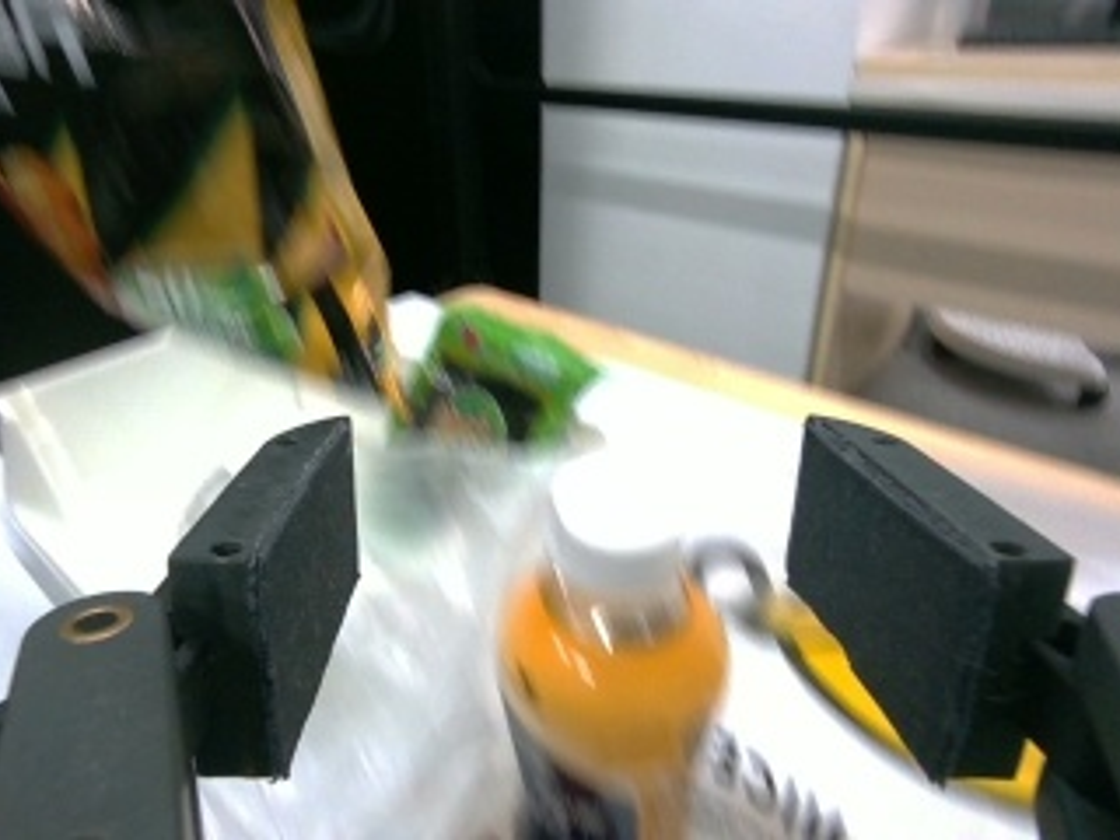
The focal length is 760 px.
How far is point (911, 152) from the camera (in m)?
1.331
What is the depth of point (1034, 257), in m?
1.270
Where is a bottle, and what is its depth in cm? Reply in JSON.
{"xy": [610, 666], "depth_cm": 17.4}
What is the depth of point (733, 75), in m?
1.450
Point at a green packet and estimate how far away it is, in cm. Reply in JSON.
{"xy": [498, 383], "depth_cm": 38.1}
